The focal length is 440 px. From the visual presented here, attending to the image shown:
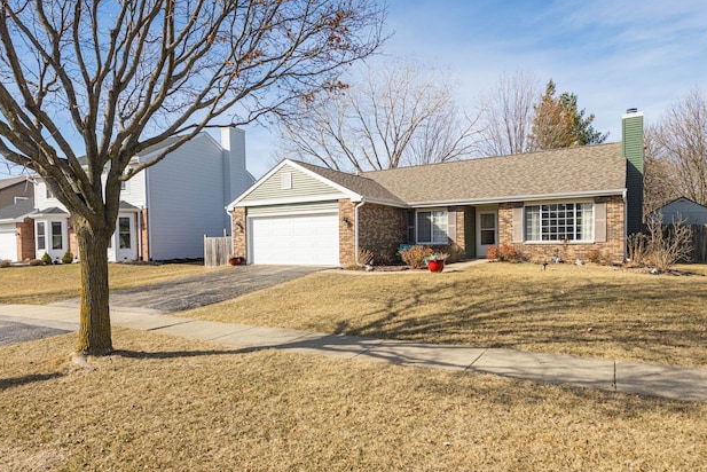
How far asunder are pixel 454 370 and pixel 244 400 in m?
2.46

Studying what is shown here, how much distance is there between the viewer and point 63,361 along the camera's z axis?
6121mm

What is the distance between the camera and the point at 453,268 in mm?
14944

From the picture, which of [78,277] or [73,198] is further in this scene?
[78,277]

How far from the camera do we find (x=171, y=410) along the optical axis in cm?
437

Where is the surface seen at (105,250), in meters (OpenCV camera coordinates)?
(-3.80, 0.22, 6.73)

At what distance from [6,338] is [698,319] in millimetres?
11857

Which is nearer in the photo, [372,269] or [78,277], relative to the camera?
[372,269]

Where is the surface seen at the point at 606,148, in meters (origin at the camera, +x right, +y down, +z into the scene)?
(10.46, -3.62, 18.22)

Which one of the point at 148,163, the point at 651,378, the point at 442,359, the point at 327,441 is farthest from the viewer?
the point at 148,163

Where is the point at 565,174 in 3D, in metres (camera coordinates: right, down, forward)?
(8.26, -2.39, 17.18)

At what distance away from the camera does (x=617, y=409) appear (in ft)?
13.2

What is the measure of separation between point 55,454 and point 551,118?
34566 millimetres

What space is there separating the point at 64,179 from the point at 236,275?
9.80 meters

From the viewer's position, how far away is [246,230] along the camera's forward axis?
1895 cm

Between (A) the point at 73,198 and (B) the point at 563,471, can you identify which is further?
(A) the point at 73,198

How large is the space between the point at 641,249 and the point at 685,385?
11.7m

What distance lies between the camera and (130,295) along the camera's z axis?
1280 cm

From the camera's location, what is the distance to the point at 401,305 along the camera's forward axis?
9407 millimetres

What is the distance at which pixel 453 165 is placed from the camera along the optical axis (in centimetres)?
2198

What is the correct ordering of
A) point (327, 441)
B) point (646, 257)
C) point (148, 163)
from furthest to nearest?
point (646, 257)
point (148, 163)
point (327, 441)

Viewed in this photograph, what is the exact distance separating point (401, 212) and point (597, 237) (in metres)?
7.84

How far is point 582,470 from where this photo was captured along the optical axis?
10.2 feet
